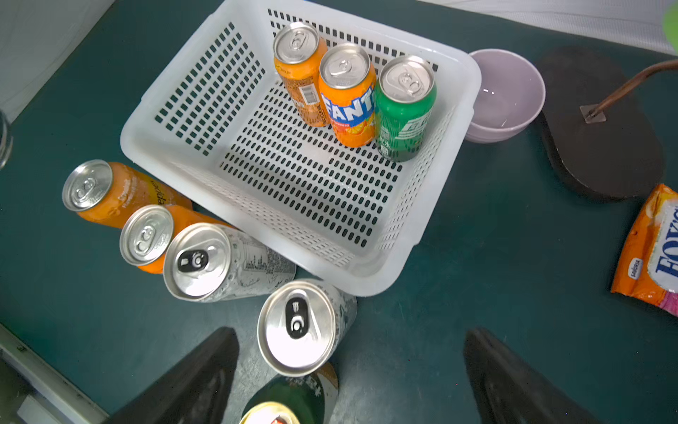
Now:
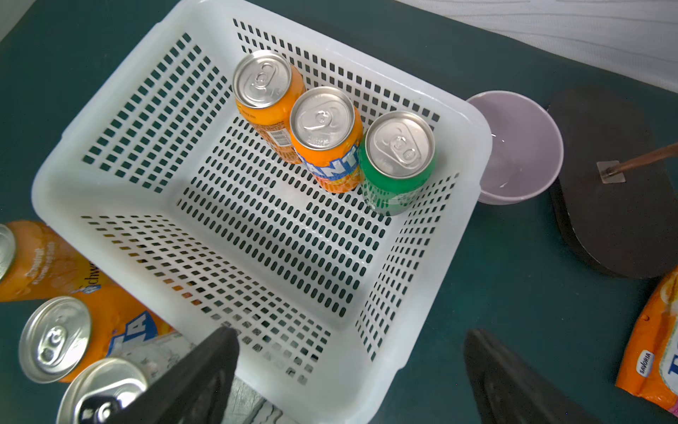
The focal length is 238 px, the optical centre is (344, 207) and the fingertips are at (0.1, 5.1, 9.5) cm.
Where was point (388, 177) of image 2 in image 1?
[398, 103]
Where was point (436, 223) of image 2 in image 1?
[439, 144]
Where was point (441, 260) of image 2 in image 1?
[443, 166]
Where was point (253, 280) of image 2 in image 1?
[287, 220]
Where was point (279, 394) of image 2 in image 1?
[320, 269]
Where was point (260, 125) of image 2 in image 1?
[294, 81]
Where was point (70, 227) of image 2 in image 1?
[151, 163]
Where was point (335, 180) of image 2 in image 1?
[355, 127]
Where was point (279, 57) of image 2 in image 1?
[309, 27]
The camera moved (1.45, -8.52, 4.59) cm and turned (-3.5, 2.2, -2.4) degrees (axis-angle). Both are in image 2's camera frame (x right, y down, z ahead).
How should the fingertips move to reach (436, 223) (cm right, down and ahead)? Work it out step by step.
Match in image 1: (439, 144)
Lens distortion: small, but non-square pixels can throw off triangulation
Depth by eye ≈ 19.9 cm
Right of the camera = (x - centre x) * depth / focal length = (436 - 344) * 19.9 / 238 = 7.7 cm
Down from the camera = (y - centre y) * depth / focal length = (223 - 207) * 19.9 / 238 = 1.3 cm
Offset = (right, down, depth) - fingertips = (7.7, 1.3, 19.9) - (0.1, 5.1, 9.5) = (7.6, -3.8, 10.4) cm
Between the fingers? no
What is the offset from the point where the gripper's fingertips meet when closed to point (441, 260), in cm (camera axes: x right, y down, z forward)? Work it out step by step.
Match in image 1: (443, 166)
Lens distortion: small
With the camera's turn undone = (443, 166) rotated by (3.5, -2.2, 2.4) degrees = (435, 156)
Shift in y = 156 - 260 = -104 px
Pixels from centre = 156 - 207 = -51 px
Depth = (focal length * move down - pixels from centre * move ahead) / shift = (238 * (-8.52) - (-51) * 4.59) / (-104) = (-2027.76 - (-234.09)) / (-104) = -1793.67 / (-104) = 17.2 cm
Right of the camera ≈ 7.0 cm
Down from the camera ≈ 3.6 cm
Offset = (right, down, depth) - fingertips = (7.0, 3.6, 17.2) - (0.1, 5.1, 9.5) = (6.9, -1.5, 7.7) cm
Between the fingers? no
